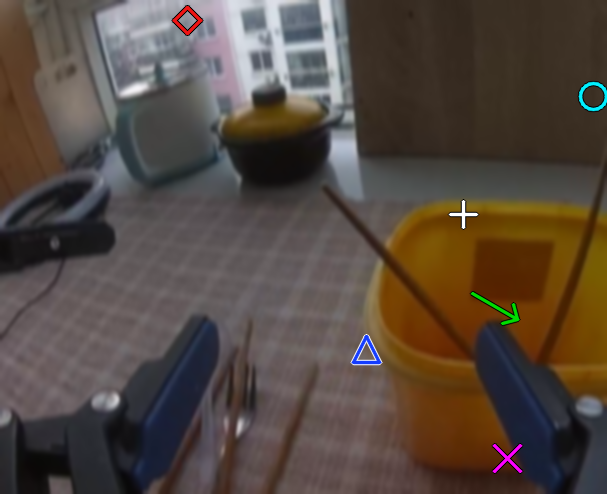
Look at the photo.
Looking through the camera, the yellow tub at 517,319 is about 9.3 inches away.
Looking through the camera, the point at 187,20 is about 26.4 inches away.
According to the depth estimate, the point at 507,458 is 7.3 inches from the camera.
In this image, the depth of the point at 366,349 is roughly 12.3 inches.
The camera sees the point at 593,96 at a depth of 16.3 inches.
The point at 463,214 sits 8.3 inches from the camera.
